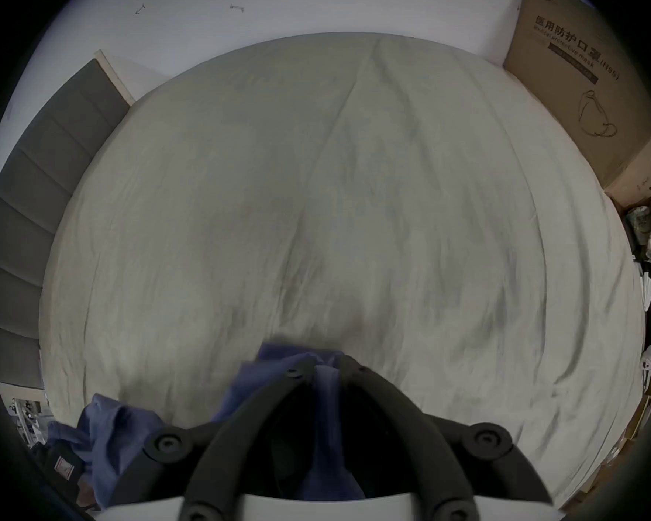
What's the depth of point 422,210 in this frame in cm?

14.5 centimeters

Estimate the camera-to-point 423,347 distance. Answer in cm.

11.4 centimeters

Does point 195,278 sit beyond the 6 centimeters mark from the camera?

yes

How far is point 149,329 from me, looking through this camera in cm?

13.0 centimeters

